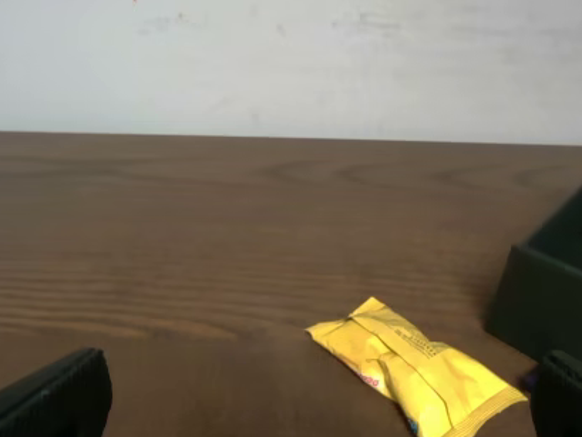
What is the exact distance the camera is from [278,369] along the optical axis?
299 mm

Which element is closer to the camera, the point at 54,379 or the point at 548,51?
the point at 54,379

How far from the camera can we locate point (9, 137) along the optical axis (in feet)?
1.998

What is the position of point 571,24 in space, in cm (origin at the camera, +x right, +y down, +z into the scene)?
(33.2, -22.9, 52.2)

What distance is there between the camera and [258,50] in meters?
0.566

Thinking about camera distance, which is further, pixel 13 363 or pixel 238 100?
pixel 238 100

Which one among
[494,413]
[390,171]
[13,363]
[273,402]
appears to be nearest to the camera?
[494,413]

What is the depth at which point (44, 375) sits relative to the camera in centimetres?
8.1

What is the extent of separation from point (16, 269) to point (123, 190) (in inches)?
5.51

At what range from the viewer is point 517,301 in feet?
0.953

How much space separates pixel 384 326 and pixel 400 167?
290 millimetres

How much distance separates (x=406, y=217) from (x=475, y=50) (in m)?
0.250

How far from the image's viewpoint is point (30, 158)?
1.829 feet

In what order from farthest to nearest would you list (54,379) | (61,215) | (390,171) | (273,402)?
(390,171)
(61,215)
(273,402)
(54,379)

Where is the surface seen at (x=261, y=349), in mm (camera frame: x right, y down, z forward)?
(-20, 88, 313)

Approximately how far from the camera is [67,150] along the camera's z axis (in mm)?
577

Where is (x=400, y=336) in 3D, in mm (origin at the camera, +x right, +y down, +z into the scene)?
(69, 74, 287)

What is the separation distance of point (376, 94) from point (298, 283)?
318 millimetres

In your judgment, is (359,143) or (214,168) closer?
(214,168)

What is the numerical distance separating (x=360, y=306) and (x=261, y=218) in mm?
153

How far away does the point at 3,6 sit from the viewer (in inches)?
22.01

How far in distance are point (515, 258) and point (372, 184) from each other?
0.796 ft

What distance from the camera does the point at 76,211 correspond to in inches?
18.12
